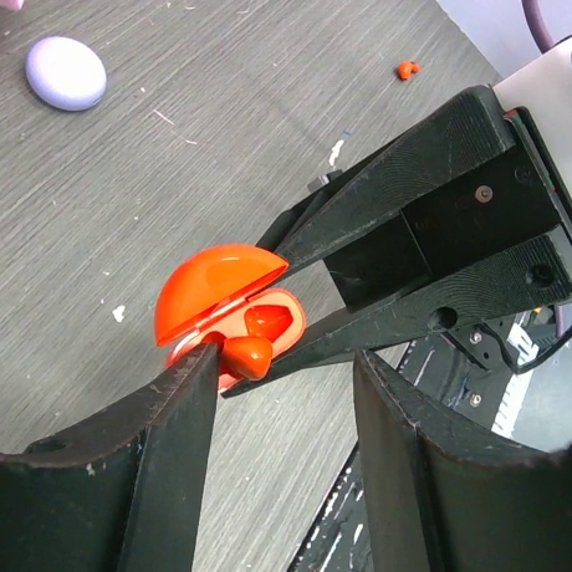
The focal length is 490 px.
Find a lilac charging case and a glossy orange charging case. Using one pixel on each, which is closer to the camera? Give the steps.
Lilac charging case: at (65, 73), depth ~ 31.1 cm
Glossy orange charging case: at (214, 299), depth ~ 14.0 cm
Comparison: 14.0 < 31.1
Closer to the camera: glossy orange charging case
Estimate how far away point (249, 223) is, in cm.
37.0
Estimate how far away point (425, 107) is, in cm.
49.8
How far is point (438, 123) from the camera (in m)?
0.149
